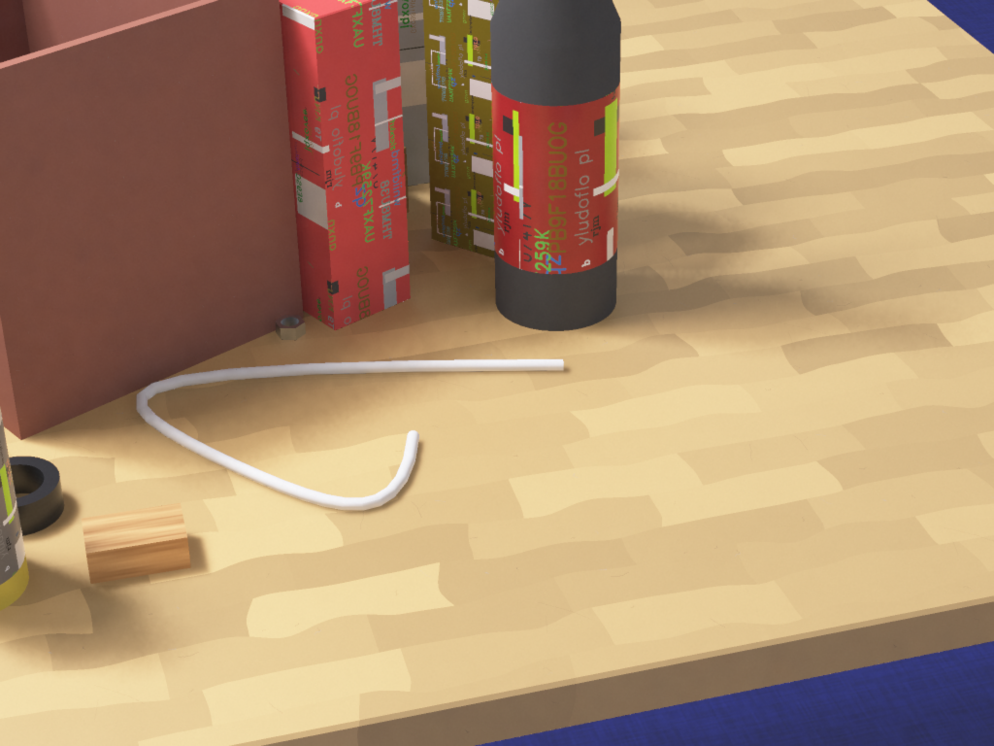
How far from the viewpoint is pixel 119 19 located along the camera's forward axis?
128.8cm

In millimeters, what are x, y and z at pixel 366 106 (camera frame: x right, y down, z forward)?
(-77, -156, 1193)

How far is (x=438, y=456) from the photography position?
113.2 centimetres

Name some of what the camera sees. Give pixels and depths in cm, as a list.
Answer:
- block (136, 543): 103.4 cm

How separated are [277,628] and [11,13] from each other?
0.570 m

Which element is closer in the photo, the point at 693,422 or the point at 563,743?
the point at 693,422

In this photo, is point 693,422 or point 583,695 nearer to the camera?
point 583,695

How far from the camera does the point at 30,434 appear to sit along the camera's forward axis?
115.5 centimetres

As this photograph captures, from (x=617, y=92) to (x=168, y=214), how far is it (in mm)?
270

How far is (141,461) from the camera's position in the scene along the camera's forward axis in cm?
113.2

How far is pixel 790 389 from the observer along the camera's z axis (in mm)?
1185

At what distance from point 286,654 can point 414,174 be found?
50.7 centimetres

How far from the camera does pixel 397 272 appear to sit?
4.149 feet

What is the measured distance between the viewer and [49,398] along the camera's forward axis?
115.4 cm

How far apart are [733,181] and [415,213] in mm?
224

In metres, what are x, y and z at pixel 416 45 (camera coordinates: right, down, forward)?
(-0.054, -0.220, 1.363)

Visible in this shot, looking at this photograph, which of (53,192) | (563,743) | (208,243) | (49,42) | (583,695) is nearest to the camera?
(583,695)

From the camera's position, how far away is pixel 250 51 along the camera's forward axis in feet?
3.787
